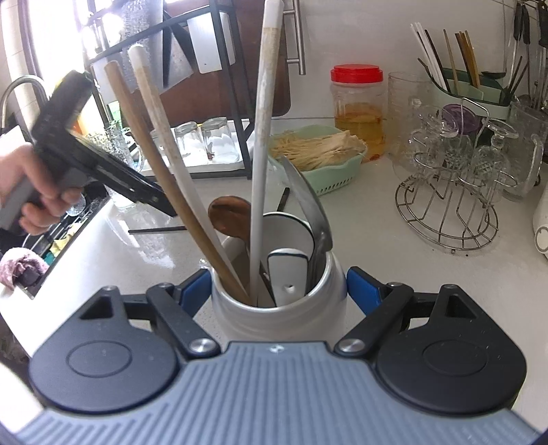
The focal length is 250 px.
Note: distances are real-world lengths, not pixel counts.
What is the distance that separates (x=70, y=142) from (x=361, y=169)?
416mm

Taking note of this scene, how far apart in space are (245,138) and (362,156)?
184mm

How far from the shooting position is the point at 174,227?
0.357 meters

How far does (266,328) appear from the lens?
0.102 metres

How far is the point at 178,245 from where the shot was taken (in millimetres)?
331

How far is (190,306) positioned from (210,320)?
0.160 meters

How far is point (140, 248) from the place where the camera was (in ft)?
1.106

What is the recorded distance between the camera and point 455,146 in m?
0.265

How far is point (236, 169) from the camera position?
0.434 metres

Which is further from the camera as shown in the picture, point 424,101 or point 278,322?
point 424,101

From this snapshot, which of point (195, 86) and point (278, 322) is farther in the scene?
point (195, 86)

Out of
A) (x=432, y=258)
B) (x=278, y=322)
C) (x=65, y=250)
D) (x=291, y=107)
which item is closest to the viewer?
(x=278, y=322)

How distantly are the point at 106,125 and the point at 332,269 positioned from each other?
0.499m

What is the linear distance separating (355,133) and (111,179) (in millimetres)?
372

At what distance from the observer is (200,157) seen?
1.577 ft

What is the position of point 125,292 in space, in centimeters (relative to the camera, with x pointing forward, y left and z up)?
(27.3, 19.9, -10.8)

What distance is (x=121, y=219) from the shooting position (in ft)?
1.314

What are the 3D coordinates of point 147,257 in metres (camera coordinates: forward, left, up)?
(0.319, 0.185, -0.067)

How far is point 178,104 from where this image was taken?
0.459 metres

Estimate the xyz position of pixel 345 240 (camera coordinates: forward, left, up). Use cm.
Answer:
(29.9, -8.1, -3.7)

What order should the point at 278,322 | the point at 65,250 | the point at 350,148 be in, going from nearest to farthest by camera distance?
the point at 278,322, the point at 350,148, the point at 65,250

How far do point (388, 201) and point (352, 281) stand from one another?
0.855 feet

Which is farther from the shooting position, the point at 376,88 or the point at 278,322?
the point at 376,88
